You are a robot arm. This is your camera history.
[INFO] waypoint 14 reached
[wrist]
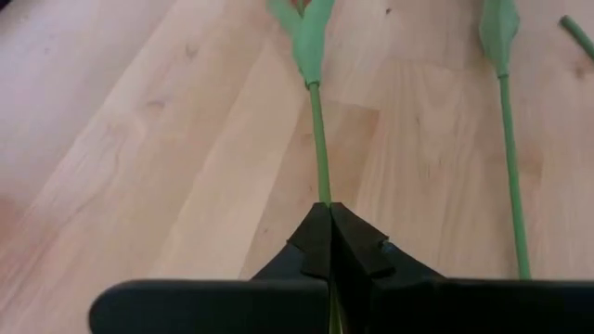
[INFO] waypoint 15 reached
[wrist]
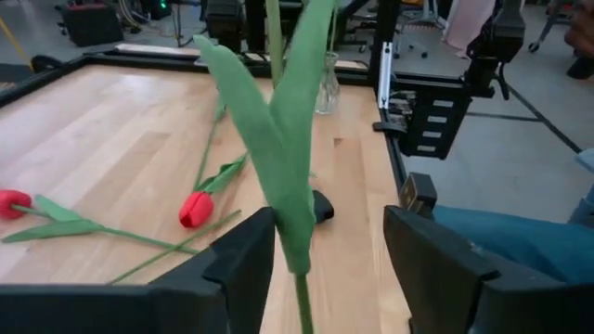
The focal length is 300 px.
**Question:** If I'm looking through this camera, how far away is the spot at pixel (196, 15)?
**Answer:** The spot at pixel (196, 15) appears at a camera distance of 456.6 centimetres.

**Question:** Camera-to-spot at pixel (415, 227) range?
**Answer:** The distance between the camera and the spot at pixel (415, 227) comes out to 8.2 centimetres.

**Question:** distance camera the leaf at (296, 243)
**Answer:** The leaf at (296, 243) sits 11.6 centimetres from the camera.

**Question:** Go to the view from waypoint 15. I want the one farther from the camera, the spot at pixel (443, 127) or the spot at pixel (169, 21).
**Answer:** Between the spot at pixel (443, 127) and the spot at pixel (169, 21), the one lying at greater depth is the spot at pixel (169, 21).

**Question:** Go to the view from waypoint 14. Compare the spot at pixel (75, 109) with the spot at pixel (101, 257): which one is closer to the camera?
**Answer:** Of the spot at pixel (101, 257) and the spot at pixel (75, 109), the one nearer the lens is the spot at pixel (101, 257).

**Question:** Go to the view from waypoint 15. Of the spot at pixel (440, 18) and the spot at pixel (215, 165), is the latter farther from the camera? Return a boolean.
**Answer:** False

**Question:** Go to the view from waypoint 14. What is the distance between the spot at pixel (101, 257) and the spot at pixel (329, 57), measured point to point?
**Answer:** Measured point to point, the spot at pixel (101, 257) and the spot at pixel (329, 57) are 18.9 centimetres apart.

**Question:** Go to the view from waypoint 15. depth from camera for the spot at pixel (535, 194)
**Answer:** Relative to the camera, the spot at pixel (535, 194) sits at a depth of 183.4 centimetres.

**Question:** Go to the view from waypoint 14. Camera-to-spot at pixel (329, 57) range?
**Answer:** The spot at pixel (329, 57) appears at a camera distance of 21.3 centimetres.

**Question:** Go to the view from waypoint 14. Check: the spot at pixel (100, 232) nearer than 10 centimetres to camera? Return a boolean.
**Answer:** False

